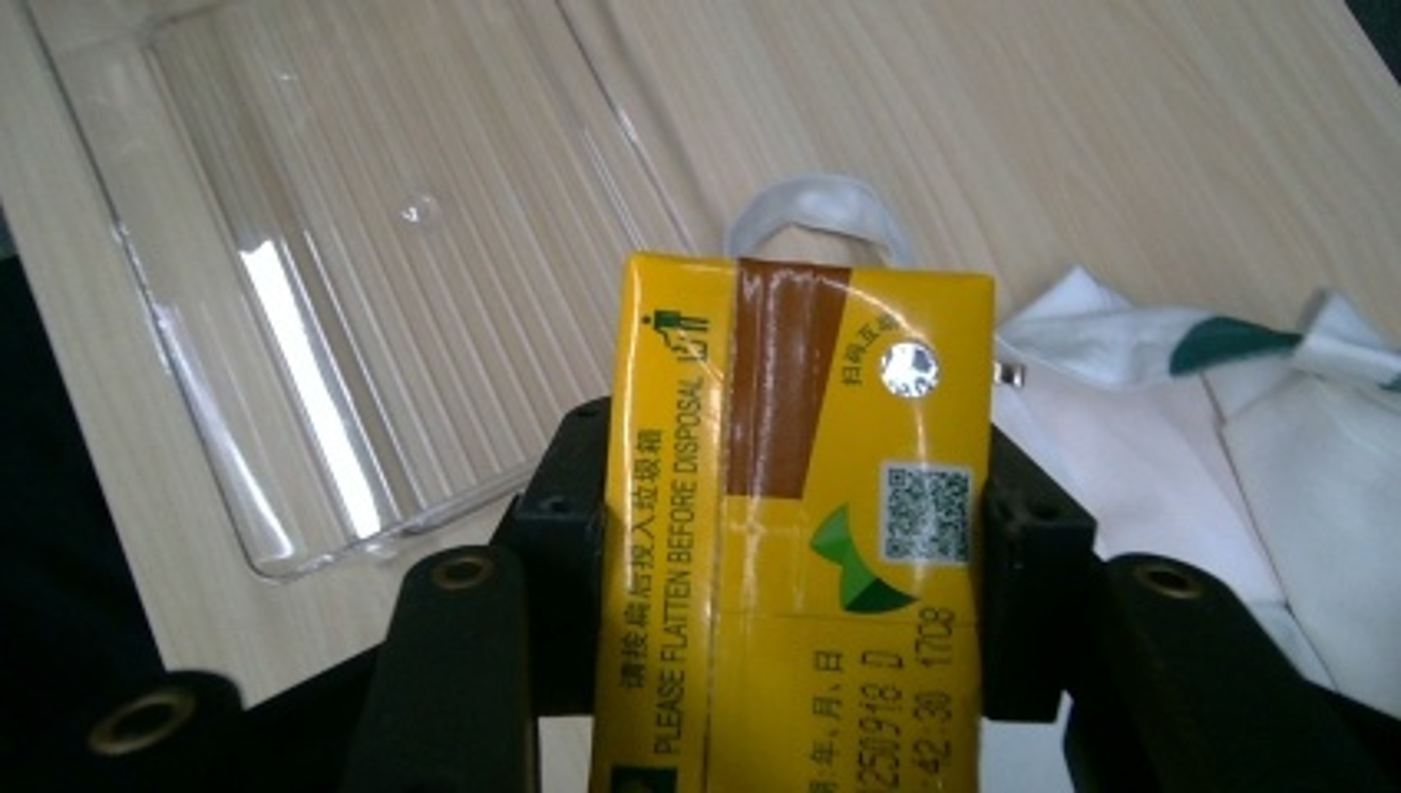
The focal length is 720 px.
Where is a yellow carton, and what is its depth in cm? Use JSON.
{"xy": [804, 381], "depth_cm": 7.7}
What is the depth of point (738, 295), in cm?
7.7
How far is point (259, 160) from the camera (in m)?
0.293
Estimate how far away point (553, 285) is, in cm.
29.5
